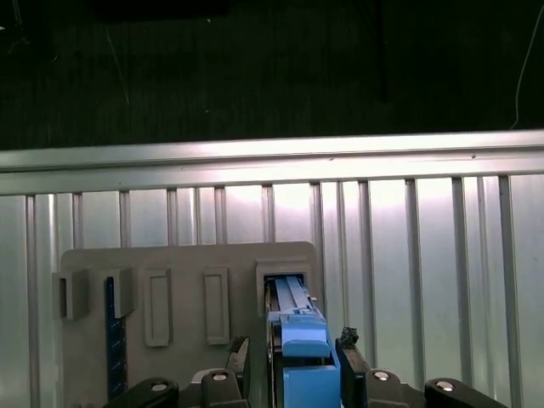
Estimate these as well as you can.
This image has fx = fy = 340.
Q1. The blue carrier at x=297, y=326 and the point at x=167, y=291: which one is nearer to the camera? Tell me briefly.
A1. The blue carrier at x=297, y=326, I think.

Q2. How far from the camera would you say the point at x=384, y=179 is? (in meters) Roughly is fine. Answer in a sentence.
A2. The point at x=384, y=179 sits about 0.28m away.

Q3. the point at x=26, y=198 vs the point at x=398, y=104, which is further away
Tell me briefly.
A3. Farther: the point at x=398, y=104

